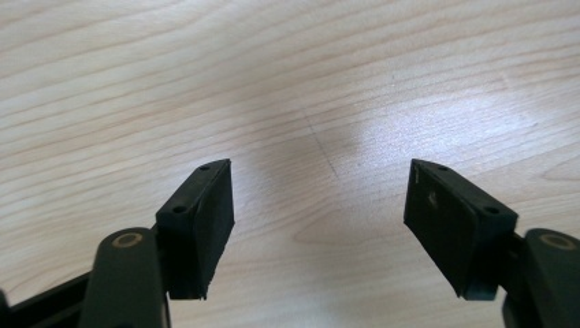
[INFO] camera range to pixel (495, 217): 6.6 centimeters
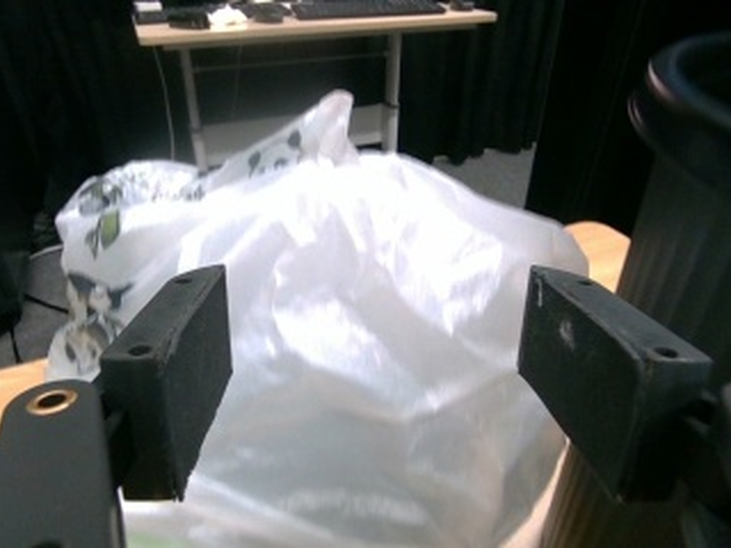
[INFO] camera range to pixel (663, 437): 7.2 centimeters
